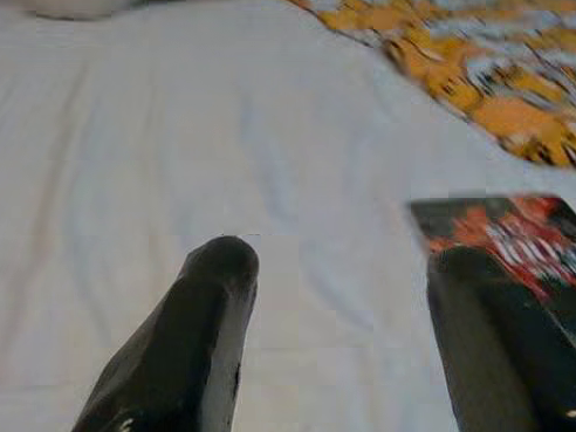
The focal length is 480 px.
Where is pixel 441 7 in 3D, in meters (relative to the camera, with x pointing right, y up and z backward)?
(0.341, 0.461, -1.043)

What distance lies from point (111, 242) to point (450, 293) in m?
0.324

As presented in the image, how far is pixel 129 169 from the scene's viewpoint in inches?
18.16

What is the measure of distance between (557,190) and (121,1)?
878mm

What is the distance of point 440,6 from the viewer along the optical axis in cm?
105.4

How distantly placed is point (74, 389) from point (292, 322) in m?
0.129

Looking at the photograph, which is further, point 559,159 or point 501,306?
point 559,159

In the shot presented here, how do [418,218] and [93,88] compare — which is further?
[93,88]

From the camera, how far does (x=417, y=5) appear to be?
1.055m

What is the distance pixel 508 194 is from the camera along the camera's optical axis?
0.415 meters

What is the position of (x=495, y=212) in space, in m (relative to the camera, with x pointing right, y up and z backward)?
(0.175, 0.003, -0.396)

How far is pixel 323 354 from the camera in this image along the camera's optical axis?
285 mm

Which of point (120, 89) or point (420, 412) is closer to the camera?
point (420, 412)

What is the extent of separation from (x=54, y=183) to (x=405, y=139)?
35.5 centimetres

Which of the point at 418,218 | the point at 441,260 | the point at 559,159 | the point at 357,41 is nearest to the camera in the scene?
the point at 441,260

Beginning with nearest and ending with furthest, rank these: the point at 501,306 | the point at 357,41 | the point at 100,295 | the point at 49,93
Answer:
the point at 501,306
the point at 100,295
the point at 49,93
the point at 357,41

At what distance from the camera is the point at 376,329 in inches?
11.82

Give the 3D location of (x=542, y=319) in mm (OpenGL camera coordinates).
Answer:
(38, -15, -69)

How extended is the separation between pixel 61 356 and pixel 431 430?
214 millimetres

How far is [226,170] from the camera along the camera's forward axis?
46.2 centimetres

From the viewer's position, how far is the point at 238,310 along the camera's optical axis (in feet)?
0.291

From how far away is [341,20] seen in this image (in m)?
0.933

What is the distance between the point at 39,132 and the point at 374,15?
2.303 feet
